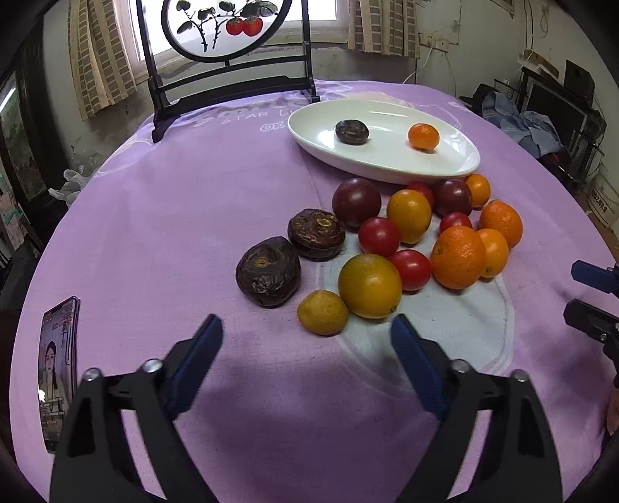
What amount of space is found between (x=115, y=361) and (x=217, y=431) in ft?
0.323

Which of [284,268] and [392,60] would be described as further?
[392,60]

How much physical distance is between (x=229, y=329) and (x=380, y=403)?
0.102 m

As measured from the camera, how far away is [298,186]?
0.230 m

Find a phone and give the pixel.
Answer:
[58,367]

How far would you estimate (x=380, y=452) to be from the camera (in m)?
0.090

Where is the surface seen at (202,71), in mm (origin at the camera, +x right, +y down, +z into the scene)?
(-474, -841, 769)

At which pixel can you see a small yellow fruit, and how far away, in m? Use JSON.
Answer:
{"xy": [323, 312], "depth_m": 0.125}

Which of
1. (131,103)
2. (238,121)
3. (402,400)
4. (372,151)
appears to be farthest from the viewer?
(131,103)

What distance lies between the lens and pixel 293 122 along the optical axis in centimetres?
26.8

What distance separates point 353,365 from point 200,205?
0.202 meters

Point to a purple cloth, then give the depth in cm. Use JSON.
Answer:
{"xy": [193, 216], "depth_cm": 21.3}

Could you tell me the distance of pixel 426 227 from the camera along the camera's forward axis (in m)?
0.164

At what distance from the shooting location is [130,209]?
0.753 ft

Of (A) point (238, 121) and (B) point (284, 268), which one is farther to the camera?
(A) point (238, 121)

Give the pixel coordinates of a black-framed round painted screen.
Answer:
[228,50]

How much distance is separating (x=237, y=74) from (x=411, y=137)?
98.9 centimetres

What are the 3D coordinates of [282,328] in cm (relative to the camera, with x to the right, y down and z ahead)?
(-1.4, 4.6, 14.2)

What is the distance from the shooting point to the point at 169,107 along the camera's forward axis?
0.401 m

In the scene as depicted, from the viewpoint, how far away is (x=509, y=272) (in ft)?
0.502

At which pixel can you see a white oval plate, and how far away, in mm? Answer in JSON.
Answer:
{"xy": [444, 163], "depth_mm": 250}

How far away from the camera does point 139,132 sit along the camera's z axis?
0.415m
